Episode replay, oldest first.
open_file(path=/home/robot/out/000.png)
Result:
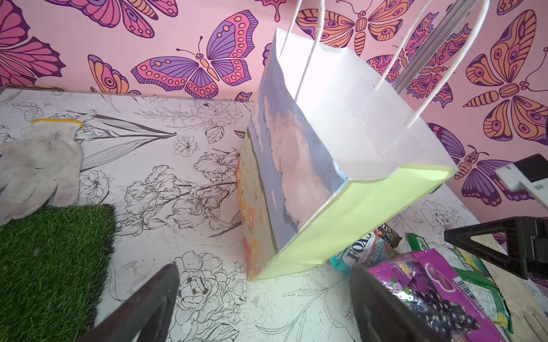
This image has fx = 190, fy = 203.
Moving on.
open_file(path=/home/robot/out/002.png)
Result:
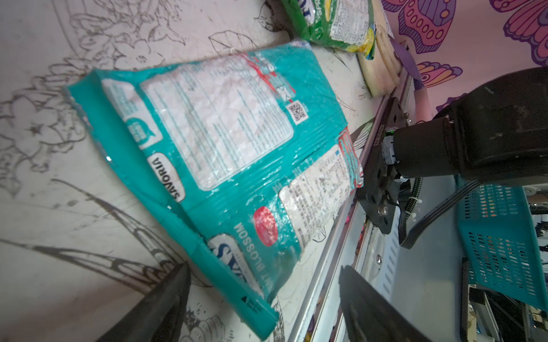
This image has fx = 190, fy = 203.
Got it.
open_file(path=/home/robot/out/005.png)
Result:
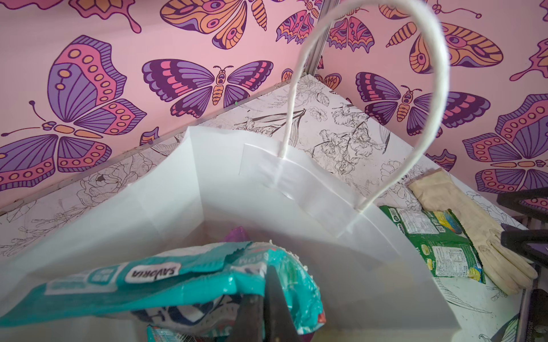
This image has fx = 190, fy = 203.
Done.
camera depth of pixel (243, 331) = 58 millimetres
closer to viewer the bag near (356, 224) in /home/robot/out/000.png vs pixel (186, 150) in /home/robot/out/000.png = the bag near (356, 224) in /home/robot/out/000.png
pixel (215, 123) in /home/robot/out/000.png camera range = 499 millimetres
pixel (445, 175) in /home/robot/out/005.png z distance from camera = 484 millimetres
